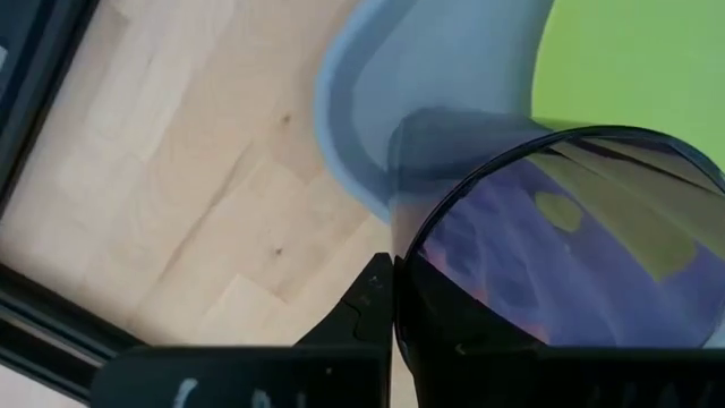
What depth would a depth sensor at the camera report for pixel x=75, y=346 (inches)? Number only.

11.6

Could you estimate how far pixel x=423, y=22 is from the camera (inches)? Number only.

8.3

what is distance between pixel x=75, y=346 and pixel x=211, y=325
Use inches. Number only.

4.3

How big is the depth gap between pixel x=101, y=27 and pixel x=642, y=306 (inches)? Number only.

3.9

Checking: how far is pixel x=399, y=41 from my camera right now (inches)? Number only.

8.5

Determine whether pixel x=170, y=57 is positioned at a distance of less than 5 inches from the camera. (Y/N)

N

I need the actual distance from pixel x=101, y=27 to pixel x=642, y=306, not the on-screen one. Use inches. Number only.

11.9

